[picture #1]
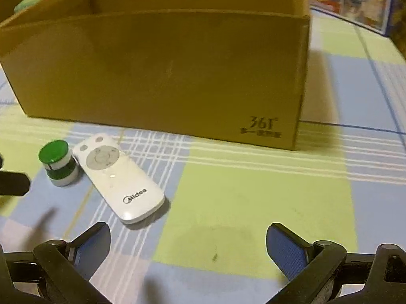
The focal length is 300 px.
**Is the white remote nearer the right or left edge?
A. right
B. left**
B.

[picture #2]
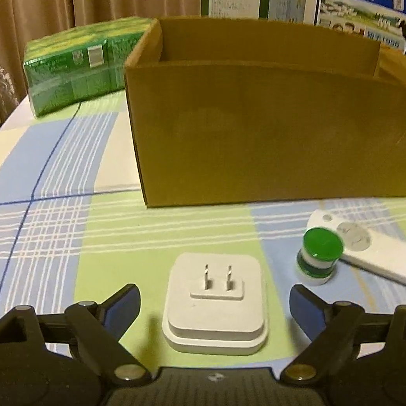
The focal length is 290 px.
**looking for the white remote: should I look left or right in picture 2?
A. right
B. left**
A.

